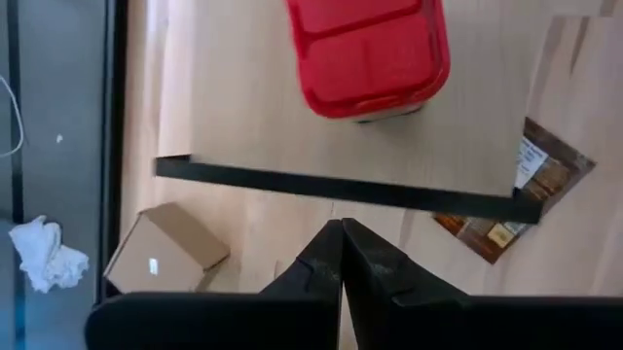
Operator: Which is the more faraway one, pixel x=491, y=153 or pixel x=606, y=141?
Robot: pixel x=606, y=141
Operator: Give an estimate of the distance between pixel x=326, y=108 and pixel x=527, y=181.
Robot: about 265 mm
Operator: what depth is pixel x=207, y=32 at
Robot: about 197 mm
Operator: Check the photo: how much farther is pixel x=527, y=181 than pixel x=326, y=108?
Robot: about 182 mm
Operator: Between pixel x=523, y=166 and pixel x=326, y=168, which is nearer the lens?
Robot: pixel x=326, y=168
